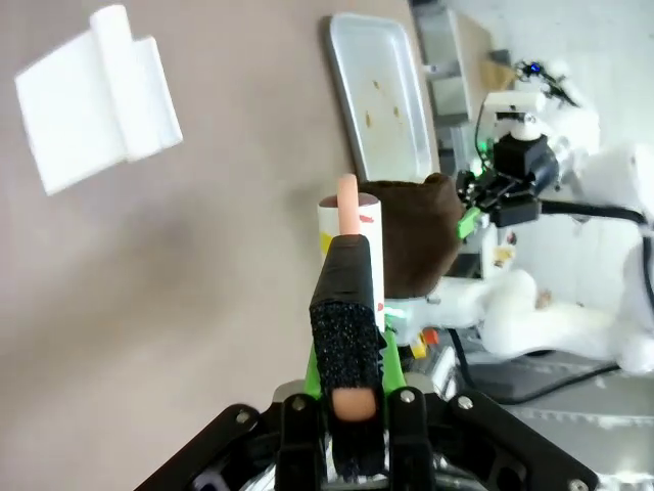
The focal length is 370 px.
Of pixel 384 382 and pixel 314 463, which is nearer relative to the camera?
pixel 314 463

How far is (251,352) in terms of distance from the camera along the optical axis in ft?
1.390

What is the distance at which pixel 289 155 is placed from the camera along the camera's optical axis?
458mm

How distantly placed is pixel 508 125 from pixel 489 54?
2.573 meters

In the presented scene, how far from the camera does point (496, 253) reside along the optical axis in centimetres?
229.8

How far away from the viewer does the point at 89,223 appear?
0.257m

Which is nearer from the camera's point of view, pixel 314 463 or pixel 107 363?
pixel 314 463

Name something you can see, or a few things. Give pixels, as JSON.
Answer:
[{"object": "roller", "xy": [363, 219]}]

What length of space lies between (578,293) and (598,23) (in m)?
2.893

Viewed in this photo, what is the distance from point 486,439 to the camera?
0.090 meters

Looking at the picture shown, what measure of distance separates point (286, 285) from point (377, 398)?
37.0 centimetres

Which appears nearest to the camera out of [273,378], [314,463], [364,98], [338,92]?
[314,463]

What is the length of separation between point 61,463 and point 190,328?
0.623 ft

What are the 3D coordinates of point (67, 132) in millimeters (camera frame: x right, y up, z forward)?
(-191, 95, 205)

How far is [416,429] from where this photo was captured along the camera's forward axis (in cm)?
9.5

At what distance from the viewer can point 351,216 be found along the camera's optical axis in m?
0.165

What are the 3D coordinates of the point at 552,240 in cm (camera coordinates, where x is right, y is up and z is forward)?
(230.4, 25.4, 343.5)

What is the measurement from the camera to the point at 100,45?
17.3 centimetres
